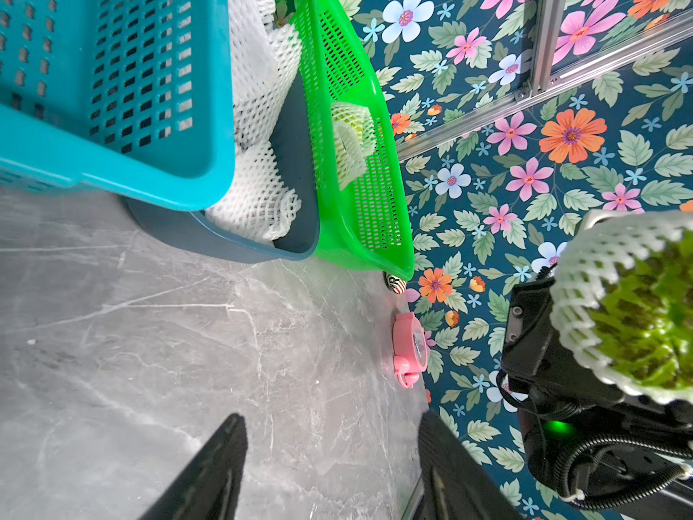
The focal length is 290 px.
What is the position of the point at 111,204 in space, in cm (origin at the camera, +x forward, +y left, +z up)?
(18.8, 15.6, 3.4)

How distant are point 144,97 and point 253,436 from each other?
0.245m

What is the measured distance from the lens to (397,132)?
0.778 metres

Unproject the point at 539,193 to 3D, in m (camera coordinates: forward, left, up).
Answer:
(0.685, -0.444, 0.142)

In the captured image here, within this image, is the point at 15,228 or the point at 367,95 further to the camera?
the point at 367,95

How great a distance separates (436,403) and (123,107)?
828 millimetres

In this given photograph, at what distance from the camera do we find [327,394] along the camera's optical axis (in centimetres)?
35.4

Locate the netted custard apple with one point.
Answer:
(674,315)

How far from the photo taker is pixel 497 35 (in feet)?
1.802

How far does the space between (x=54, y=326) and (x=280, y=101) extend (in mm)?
253

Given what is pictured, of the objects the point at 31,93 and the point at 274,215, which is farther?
the point at 274,215

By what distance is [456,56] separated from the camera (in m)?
0.575

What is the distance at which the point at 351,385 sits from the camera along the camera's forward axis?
1.340 ft

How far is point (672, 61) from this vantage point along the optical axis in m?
0.591

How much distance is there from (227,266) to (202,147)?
0.458 feet

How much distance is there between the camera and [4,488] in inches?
4.85

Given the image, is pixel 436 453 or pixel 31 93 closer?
pixel 436 453

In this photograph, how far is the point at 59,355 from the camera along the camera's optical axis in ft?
0.489
